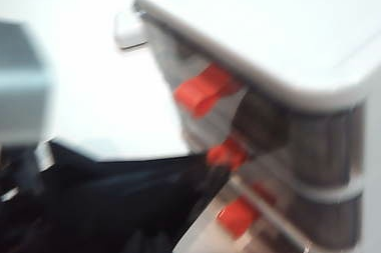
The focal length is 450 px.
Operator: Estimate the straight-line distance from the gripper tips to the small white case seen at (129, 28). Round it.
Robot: 0.38m.
